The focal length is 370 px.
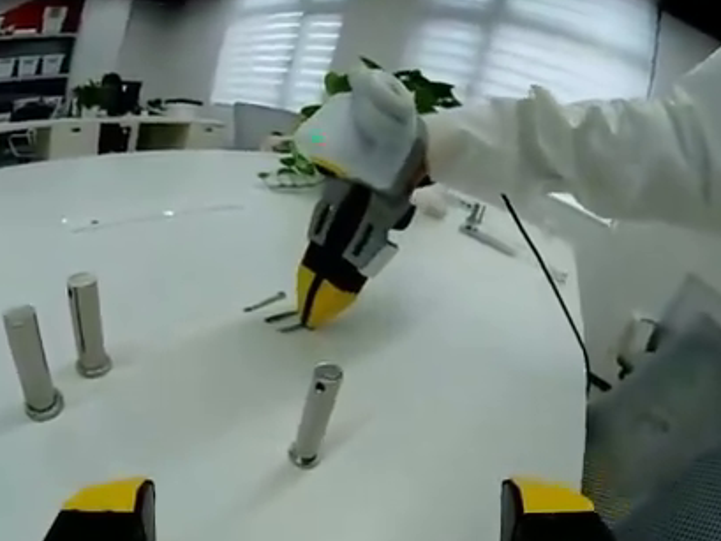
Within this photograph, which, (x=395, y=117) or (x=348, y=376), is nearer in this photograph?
(x=395, y=117)

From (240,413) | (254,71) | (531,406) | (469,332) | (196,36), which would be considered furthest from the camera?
(196,36)

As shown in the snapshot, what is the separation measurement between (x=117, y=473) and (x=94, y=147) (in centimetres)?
289.4

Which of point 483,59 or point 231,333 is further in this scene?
point 483,59

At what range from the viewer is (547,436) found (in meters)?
0.261

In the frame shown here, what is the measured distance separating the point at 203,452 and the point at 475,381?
0.233 meters

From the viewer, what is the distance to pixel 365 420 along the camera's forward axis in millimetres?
229

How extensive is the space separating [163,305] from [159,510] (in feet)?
0.618

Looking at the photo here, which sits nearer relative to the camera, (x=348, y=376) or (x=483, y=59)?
(x=348, y=376)

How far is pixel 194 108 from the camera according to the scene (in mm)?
3225

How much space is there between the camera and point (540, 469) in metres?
0.223

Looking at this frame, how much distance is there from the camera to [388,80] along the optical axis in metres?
0.206

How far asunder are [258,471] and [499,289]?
19.54 inches

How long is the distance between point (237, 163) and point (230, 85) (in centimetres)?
322.3

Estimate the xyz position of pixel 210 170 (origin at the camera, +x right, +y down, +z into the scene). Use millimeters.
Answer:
(-359, -257, 843)

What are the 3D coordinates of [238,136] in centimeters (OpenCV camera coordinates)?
(-53.8, -63.1, 157.7)

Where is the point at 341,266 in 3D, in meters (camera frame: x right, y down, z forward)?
(-0.015, -0.003, 0.289)

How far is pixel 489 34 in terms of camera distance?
215.6 centimetres

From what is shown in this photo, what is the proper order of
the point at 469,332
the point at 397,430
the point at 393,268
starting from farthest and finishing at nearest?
the point at 393,268 > the point at 469,332 > the point at 397,430

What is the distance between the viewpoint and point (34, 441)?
12.5 cm

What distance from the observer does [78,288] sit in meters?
0.163

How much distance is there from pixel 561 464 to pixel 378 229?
0.762 ft

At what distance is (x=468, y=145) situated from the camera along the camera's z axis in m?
0.262
